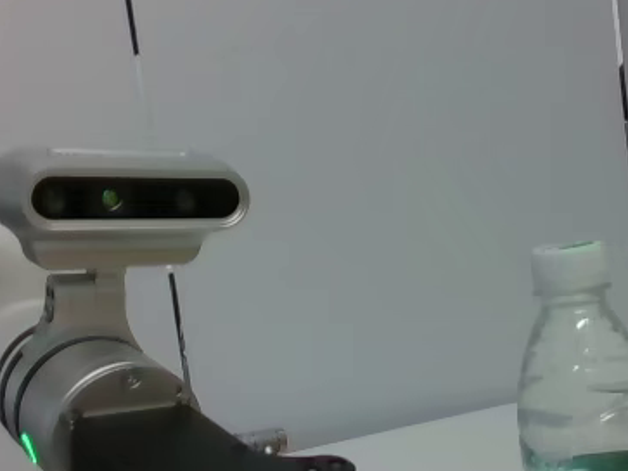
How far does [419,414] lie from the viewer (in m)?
0.882

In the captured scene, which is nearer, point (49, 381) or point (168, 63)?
point (49, 381)

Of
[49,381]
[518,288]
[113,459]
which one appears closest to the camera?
[113,459]

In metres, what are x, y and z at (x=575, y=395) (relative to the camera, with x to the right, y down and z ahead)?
(0.107, 0.066, 0.422)

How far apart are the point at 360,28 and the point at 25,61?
25.7 centimetres

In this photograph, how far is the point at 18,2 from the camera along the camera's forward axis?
804 mm

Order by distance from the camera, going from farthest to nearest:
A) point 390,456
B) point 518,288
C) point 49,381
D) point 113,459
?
point 518,288 > point 390,456 > point 49,381 > point 113,459

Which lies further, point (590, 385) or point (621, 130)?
point (621, 130)

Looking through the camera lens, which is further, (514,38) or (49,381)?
(514,38)

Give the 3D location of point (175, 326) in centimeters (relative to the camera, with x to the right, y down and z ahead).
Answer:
(-10.8, 7.2, 84.0)

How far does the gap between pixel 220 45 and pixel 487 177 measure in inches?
9.60

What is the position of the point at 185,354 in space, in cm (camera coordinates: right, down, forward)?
(-10.0, 9.4, 84.3)

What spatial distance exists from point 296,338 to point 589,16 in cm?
37.1

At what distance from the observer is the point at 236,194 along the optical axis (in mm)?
390

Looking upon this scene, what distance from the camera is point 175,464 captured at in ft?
1.096

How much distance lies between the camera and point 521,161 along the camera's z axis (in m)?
0.882

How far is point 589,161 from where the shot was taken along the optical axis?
35.12 inches

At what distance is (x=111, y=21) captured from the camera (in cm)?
81.8

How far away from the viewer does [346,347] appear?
34.12 inches

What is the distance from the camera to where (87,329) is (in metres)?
0.420

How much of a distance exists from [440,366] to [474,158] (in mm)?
179

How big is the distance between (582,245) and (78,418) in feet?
0.685

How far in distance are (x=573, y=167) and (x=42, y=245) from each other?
0.617 meters
